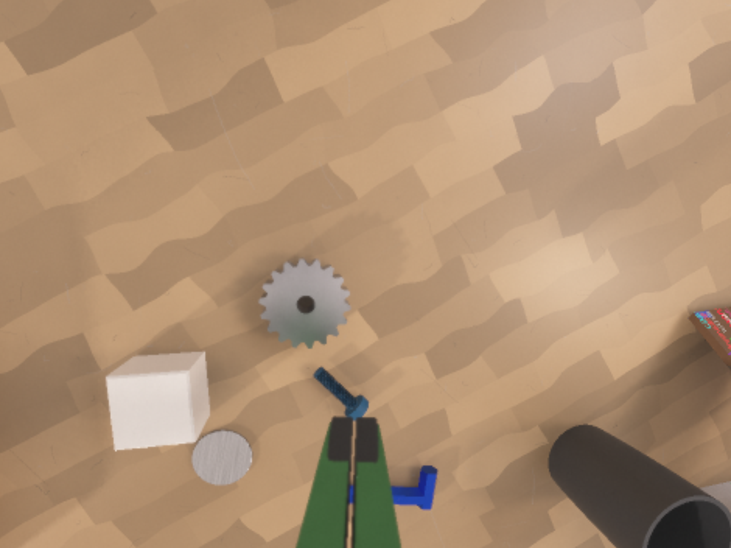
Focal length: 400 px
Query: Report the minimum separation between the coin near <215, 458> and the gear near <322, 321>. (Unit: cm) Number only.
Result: 4.9
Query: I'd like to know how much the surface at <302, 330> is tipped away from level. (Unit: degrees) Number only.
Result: 0
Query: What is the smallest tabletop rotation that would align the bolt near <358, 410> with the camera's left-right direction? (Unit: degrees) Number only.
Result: 46
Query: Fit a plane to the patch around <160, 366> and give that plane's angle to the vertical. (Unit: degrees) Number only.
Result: 1
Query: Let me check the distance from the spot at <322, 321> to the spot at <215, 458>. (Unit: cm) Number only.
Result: 8.0
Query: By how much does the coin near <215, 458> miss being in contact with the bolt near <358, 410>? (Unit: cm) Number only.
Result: 4.2
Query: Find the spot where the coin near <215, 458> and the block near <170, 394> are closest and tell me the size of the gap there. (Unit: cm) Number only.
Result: 0.8
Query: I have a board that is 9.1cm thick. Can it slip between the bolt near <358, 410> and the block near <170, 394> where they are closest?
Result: no
